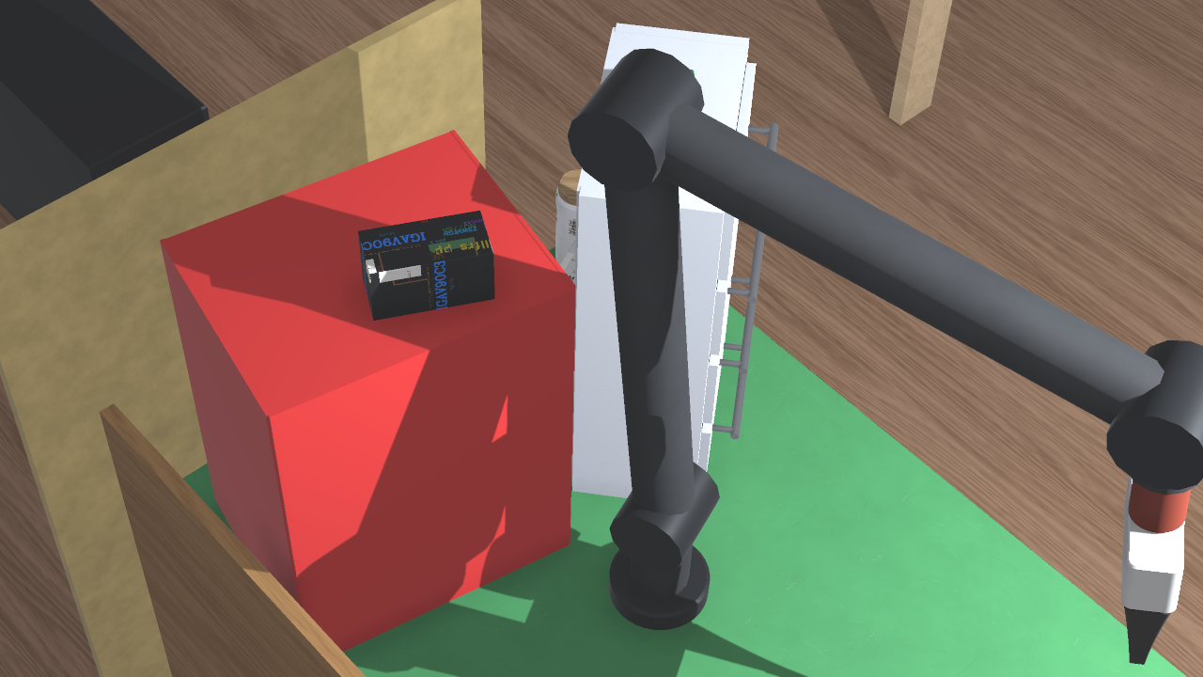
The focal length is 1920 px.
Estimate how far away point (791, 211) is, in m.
1.782
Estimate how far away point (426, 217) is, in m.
2.132
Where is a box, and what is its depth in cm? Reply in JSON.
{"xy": [427, 265], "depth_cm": 198.8}
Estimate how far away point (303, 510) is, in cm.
208.0
